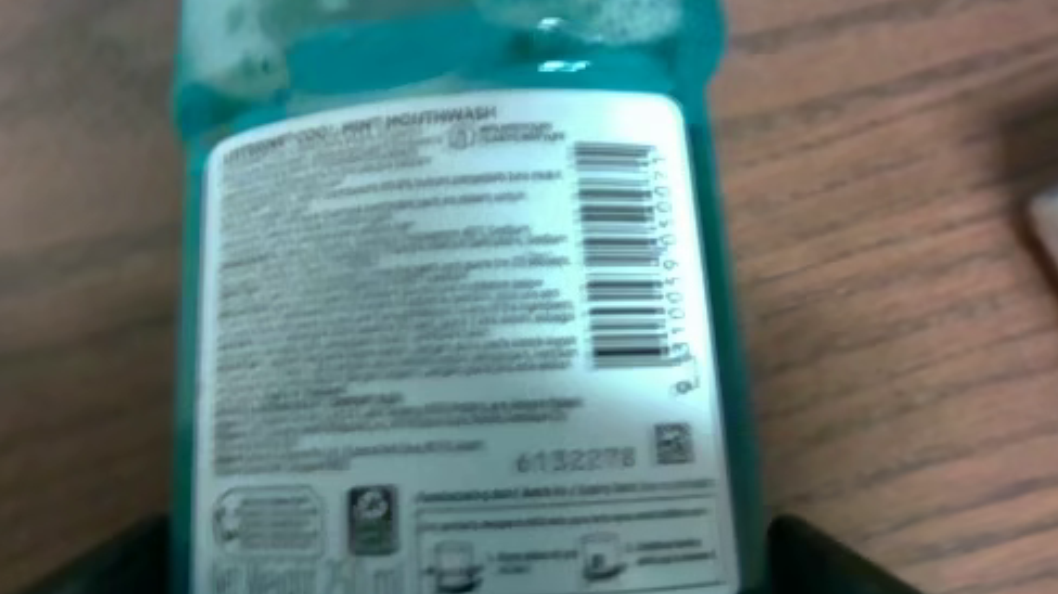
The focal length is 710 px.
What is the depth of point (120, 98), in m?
0.131
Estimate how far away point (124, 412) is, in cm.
11.7
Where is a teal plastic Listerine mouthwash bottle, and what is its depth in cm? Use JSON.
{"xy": [467, 493], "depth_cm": 7.1}
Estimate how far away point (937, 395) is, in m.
0.103
